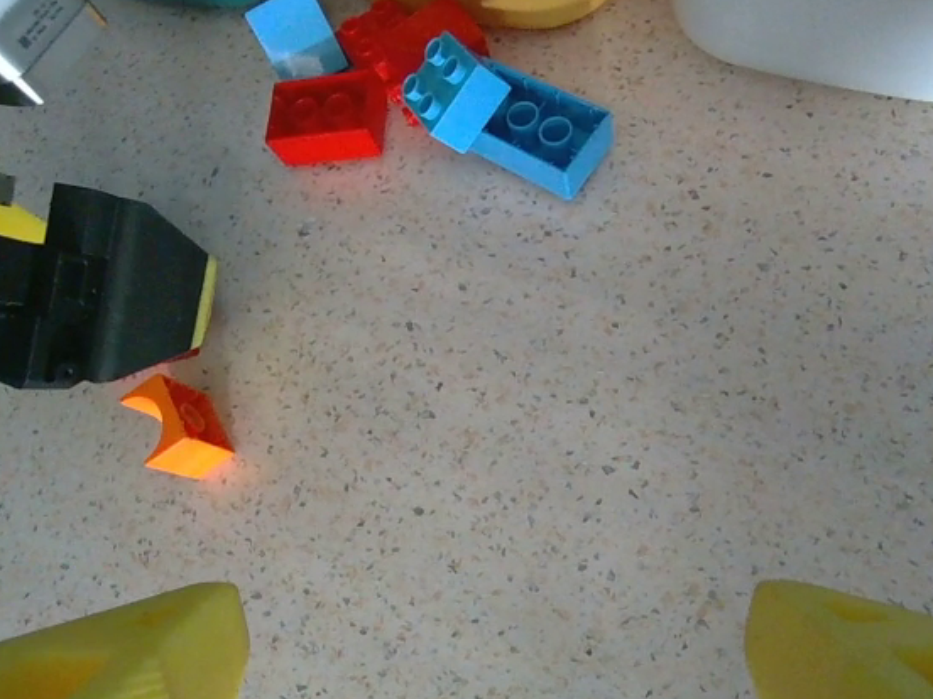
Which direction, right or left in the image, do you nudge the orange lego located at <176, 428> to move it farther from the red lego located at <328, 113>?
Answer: left
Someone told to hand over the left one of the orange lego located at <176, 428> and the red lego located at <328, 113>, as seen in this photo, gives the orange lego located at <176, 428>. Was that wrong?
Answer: no
